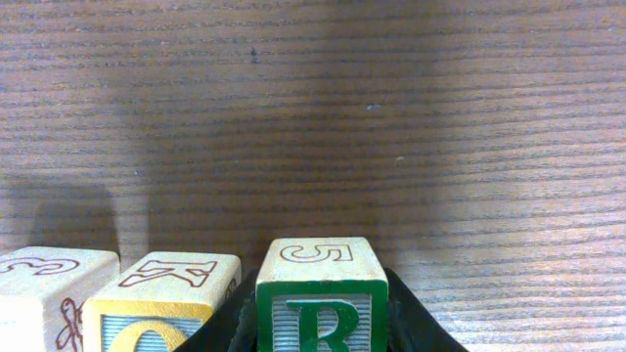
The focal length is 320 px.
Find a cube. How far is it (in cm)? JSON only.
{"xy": [323, 289], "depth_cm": 7.1}
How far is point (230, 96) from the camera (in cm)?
9.5
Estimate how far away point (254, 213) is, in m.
0.099
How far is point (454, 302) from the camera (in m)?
0.104
